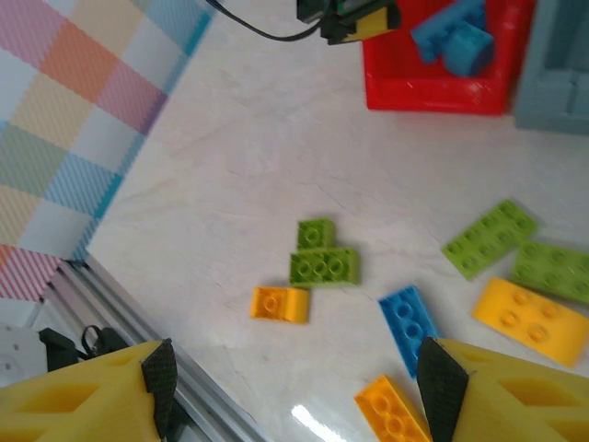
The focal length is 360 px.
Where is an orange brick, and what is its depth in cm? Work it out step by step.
Pixel: (281, 304)
Opposite edges: (251, 302), (309, 306)
Span in pixels = √((309 - 251)² + (306 - 302)²) = 58 px
Physical span ≈ 5.7 cm
Distance from the camera = focal length · physical span / span in pixels = 360 · 5.7 / 58 = 35.4 cm
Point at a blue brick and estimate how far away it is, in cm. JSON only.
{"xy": [409, 318], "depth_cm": 27.4}
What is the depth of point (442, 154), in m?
0.326
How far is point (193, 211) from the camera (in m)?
0.483
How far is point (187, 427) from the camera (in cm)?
37.8
